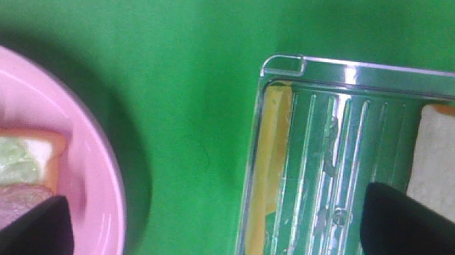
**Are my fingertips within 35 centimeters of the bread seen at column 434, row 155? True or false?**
true

